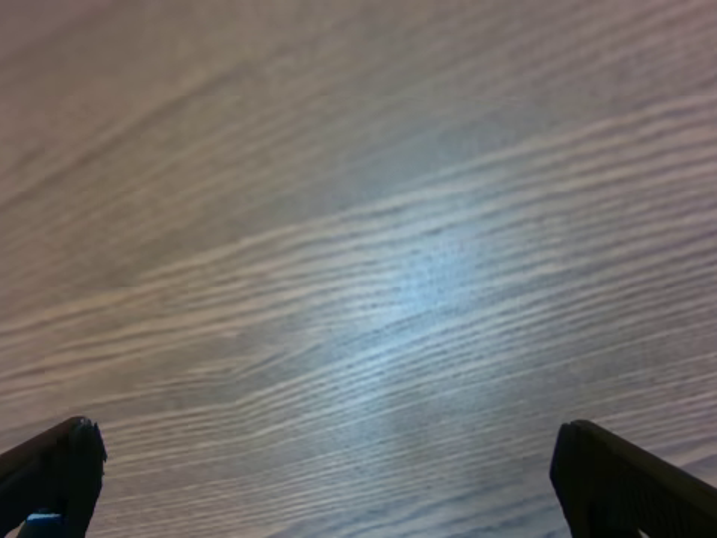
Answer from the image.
### is point (698, 120) more distant from the lens than point (91, 347)
Answer in JSON.
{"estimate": false}

### Check whether the distance from the camera to point (472, 117) is below 7 inches. Answer in JSON.
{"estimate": false}

### Camera distance of point (136, 192)? I need it in inches. Answer in JSON.
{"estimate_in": 12.5}

### Let me know the depth of point (268, 317). I need it in inches. Answer in JSON.
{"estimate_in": 11.1}

### What depth does the camera see point (499, 106) at? I need it in inches. Answer in JSON.
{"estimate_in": 10.9}

### If I'm looking through this camera, how far away is point (287, 380)? I need it in inches. Answer in JSON.
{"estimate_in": 10.8}

### How far off is point (472, 117) from point (499, 106)? I need it in inches. Answer in JSON.
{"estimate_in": 0.6}

